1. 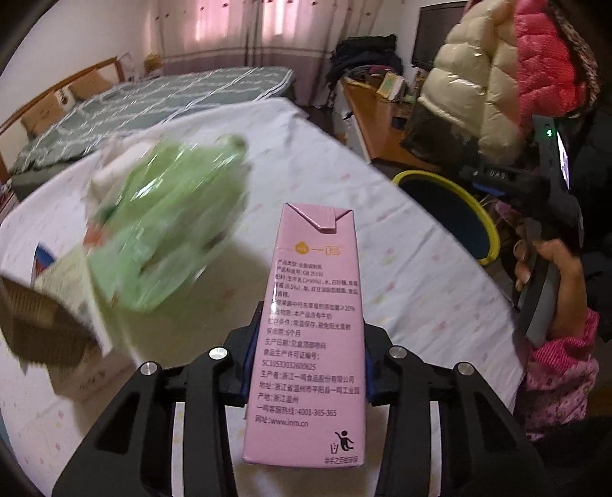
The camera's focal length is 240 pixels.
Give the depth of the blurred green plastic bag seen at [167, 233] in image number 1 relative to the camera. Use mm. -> 118
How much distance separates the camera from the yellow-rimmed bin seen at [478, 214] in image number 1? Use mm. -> 379
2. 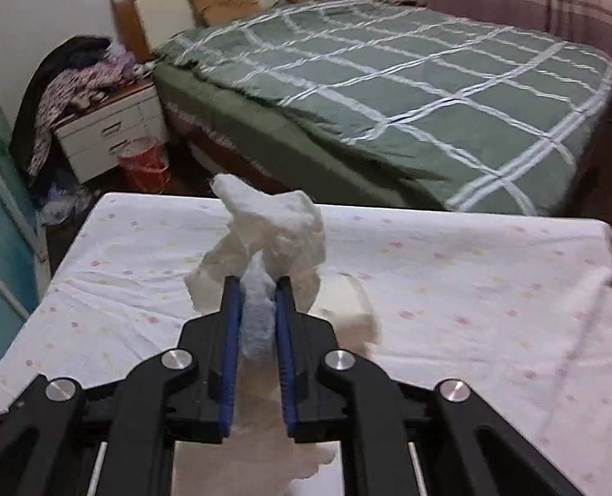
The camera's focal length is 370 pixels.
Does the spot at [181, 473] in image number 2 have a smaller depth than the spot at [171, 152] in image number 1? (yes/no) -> yes
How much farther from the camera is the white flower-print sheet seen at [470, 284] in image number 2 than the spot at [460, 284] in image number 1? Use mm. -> 119
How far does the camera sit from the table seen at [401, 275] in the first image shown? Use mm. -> 197
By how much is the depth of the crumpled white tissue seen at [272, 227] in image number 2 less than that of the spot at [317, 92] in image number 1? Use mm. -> 2240
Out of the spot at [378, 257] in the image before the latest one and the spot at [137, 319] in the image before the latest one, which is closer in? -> spot at [137, 319] in the image before the latest one
